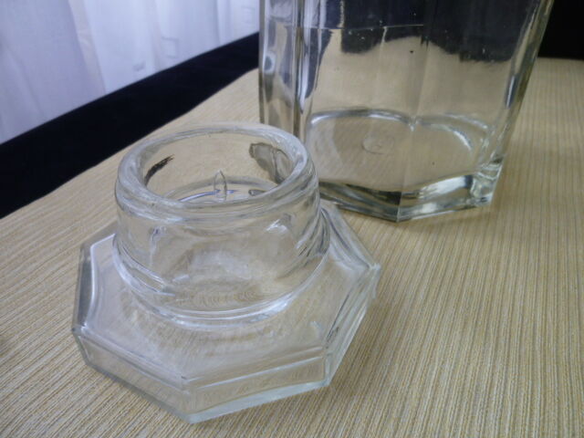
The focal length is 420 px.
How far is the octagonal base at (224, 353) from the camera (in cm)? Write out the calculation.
Edge pixels: (72, 326), (374, 294)
Physical span: about 12.5 cm
Apparent span = sqrt((374 - 72)^2 + (326 - 294)^2) = 304 px
Depth = focal length * physical span / apparent span = 420 * 12.5 / 304 = 17.3 cm
